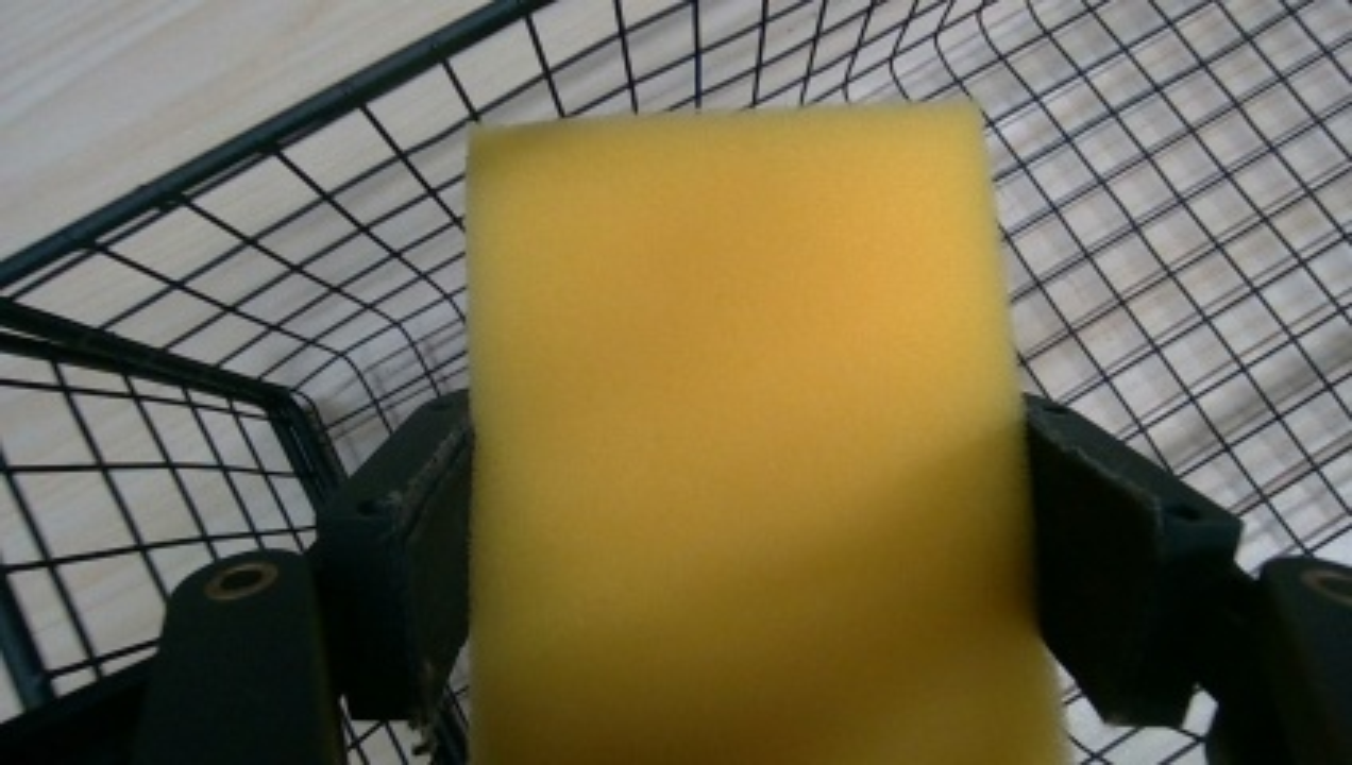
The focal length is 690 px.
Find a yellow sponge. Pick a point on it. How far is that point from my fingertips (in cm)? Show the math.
Where the fingertips would meet: at (735, 428), depth ≈ 11.4 cm
Yellow sponge: at (754, 588), depth ≈ 7.8 cm
Ahead = object depth - fingertip depth = 7.8 - 11.4 = -3.6 cm
Right of the fingertips ≈ -0.1 cm
Down from the fingertips ≈ 1.6 cm
Straight-line distance = √(ahead² + right² + down²) = √((-3.6)² + (-0.1)² + 1.6²) = 3.9 cm
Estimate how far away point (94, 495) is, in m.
0.159
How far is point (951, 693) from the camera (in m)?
0.077
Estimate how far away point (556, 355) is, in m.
0.082
